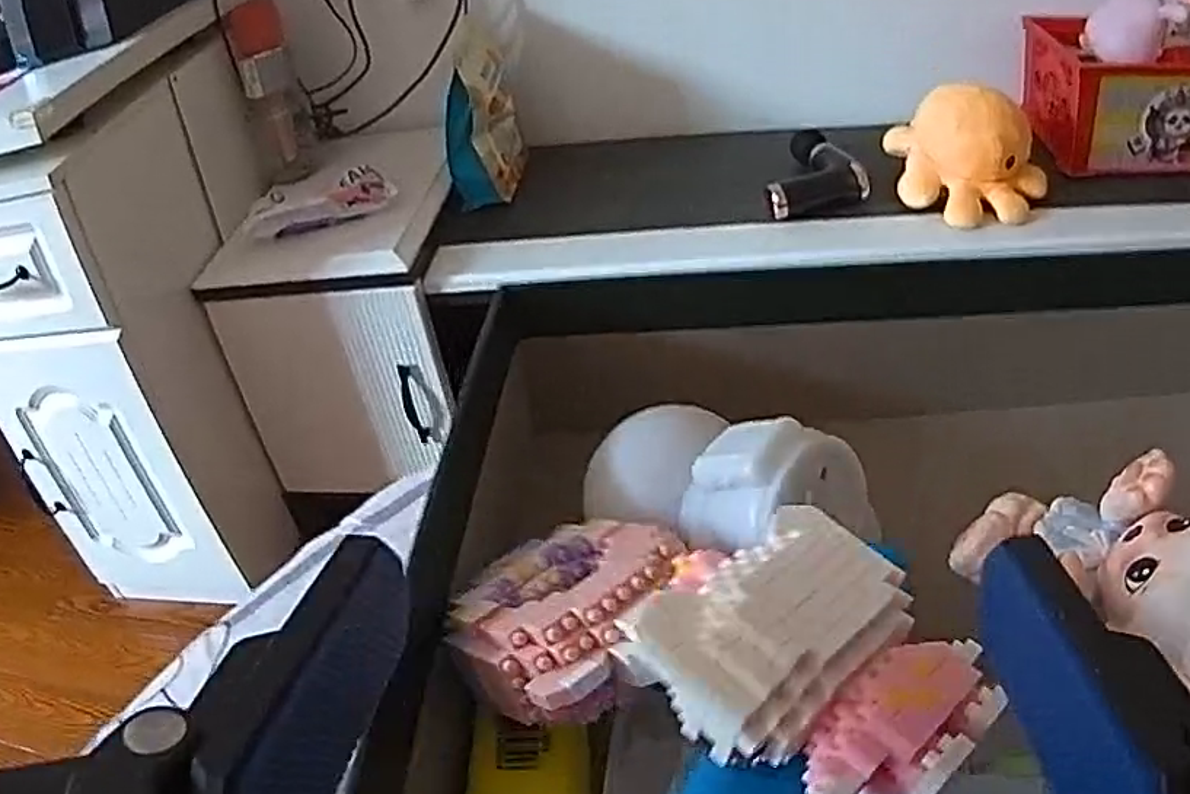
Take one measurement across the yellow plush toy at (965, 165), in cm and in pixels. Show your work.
Real span: about 16.4 cm
Edge pixels: (939, 86), (982, 216)
Span in the image = sqrt((982 - 939)^2 + (216 - 86)^2) = 137 px
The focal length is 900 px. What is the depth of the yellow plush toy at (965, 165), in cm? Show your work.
Distance = focal length * real span / span in the image = 900 * 16.4 / 137 = 107.7 cm
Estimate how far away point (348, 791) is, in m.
0.129
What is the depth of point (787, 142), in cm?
122.5
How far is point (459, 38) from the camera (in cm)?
117.7
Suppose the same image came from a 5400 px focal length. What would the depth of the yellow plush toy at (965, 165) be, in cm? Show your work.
Distance = focal length * real span / span in the image = 5400 * 16.4 / 137 = 646.4 cm
